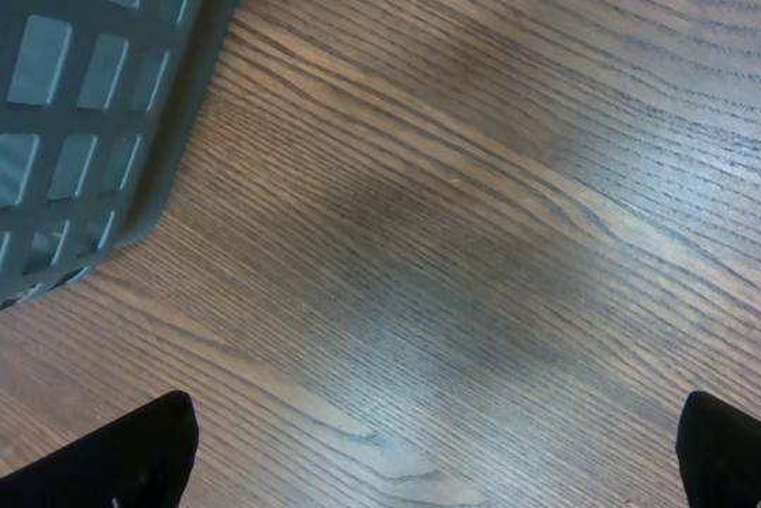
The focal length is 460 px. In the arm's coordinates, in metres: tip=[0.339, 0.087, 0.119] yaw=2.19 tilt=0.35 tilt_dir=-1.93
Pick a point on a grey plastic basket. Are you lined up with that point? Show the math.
Grey plastic basket: pixel (95, 202)
Spot straight below the gripper: (482, 281)
Gap right in the picture ≈ -0.156 m
Gap up in the picture ≈ 0.038 m
Picture right, in the arm's axes = (cos(yaw), sin(yaw)) = (cos(2.19), sin(2.19)) = (-0.580, 0.814)
Picture up, in the arm's axes = (-sin(yaw), cos(yaw)) = (-0.814, -0.580)
Move = gap right × picture right + gap up × picture up = -0.156 × (-0.580, 0.814) + 0.038 × (-0.814, -0.580) = (0.060, -0.149) m
Goal = tip + move = (0.339, 0.087) + (0.060, -0.149) = (0.399, -0.062) m
Distance to move = √(0.060² + (-0.149)²) = 0.161 m
Lined up (within 0.02 m)? 0.161 ≥ 0.02, so no
